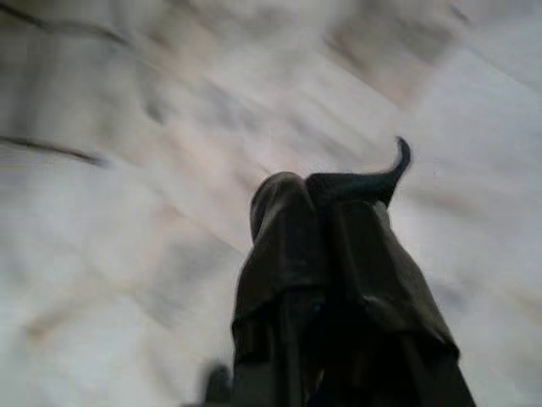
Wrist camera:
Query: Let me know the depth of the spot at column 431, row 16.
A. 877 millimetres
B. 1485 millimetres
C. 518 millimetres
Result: A
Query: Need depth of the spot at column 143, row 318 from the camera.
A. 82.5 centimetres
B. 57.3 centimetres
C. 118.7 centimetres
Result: A
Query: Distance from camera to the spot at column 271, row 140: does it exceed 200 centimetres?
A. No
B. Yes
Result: A
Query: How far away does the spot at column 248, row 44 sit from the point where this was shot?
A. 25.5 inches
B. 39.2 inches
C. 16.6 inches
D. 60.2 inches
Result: B
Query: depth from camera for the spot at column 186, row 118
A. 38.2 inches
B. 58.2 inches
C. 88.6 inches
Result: A
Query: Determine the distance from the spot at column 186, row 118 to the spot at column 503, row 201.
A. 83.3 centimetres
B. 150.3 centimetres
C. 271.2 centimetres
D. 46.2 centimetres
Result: A
